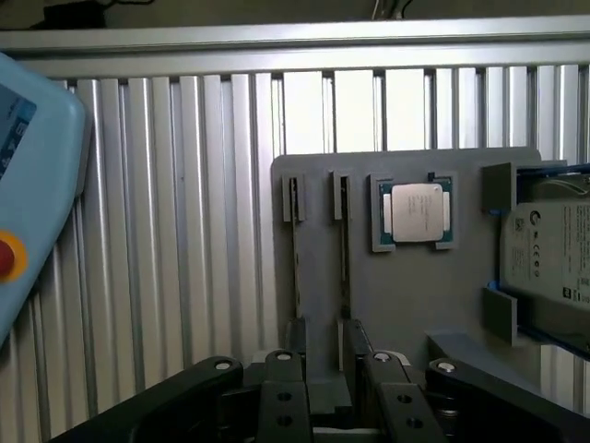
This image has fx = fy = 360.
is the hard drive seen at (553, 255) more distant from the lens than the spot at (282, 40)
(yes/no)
No
